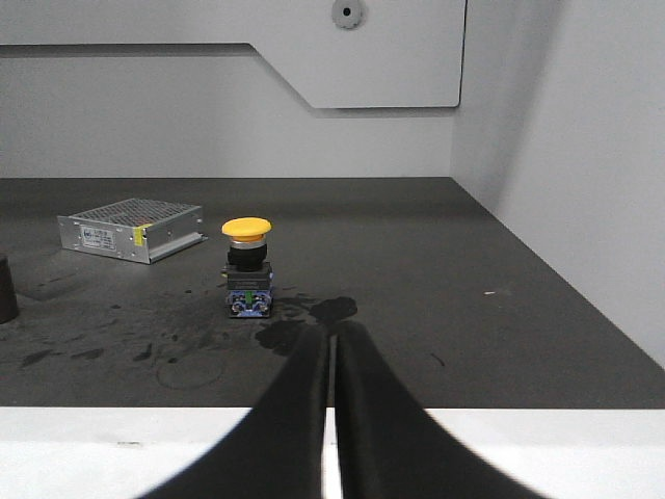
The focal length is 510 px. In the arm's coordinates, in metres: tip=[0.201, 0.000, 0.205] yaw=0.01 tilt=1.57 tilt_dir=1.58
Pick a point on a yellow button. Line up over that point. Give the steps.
Yellow button: at (247, 229)
Where the gripper would land: below the image
Error right in the image ≈ -0.061 m
Error up in the image ≈ 0.271 m
Image right, in the arm's axes = (cos(yaw), sin(yaw)) = (cos(0.01), sin(0.01)) = (1.000, 0.010)
Image up, in the arm's axes = (-sin(yaw), cos(yaw)) = (-0.010, 1.000)
Move = error right · image right + error up · image up = -0.061 · (1.000, 0.010) + 0.271 · (-0.010, 1.000) = (-0.064, 0.270) m
Goal = tip + move = (0.201, 0.000) + (-0.064, 0.270) = (0.137, 0.270) m
Length of the move = √((-0.064)² + 0.270²) = 0.277 m
Lined up already (within 0.02 m)? 0.277 ≥ 0.02, so no
